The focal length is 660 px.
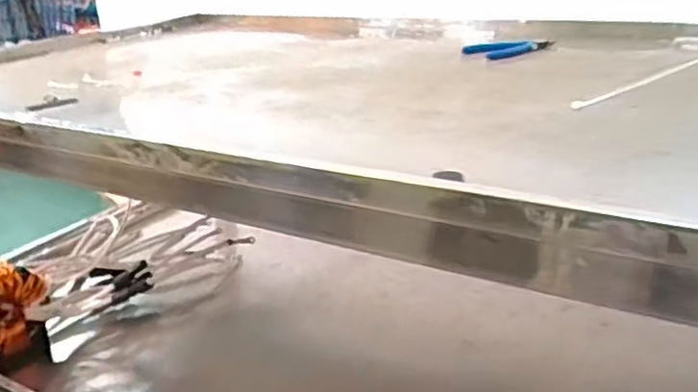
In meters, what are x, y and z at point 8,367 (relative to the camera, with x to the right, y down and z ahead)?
(-0.525, 0.264, 1.012)

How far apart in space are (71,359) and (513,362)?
712 millimetres

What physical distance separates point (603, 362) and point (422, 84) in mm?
465

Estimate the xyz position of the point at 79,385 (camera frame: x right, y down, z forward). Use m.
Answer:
(-0.444, 0.312, 1.082)

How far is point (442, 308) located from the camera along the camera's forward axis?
1.075 m

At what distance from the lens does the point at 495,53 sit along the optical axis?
0.973 m

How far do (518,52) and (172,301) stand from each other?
747 millimetres

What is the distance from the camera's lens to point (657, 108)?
67.9cm

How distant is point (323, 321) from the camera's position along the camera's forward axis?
108.1 cm

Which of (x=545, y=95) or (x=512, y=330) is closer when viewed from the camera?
(x=545, y=95)

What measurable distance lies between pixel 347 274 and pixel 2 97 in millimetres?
680

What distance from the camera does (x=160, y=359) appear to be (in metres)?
1.031

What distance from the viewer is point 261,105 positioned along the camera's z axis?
754mm

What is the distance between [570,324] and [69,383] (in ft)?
2.637

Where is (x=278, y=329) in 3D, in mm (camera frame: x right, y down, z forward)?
(-117, 220, 1085)

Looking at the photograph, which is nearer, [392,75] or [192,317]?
[392,75]

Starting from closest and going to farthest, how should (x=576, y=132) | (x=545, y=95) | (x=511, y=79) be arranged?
(x=576, y=132) → (x=545, y=95) → (x=511, y=79)

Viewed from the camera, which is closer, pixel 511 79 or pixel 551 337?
pixel 511 79

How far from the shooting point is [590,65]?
0.890 m

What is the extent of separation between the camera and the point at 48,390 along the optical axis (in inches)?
41.97

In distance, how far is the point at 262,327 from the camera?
43.05 inches

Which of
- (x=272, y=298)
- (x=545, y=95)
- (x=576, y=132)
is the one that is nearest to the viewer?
(x=576, y=132)

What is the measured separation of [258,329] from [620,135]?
686mm
